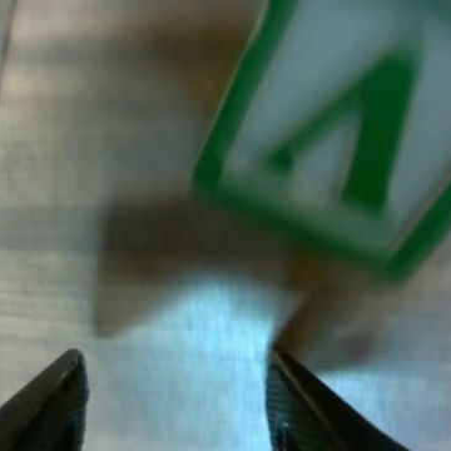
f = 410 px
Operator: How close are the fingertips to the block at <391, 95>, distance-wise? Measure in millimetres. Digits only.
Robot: 72
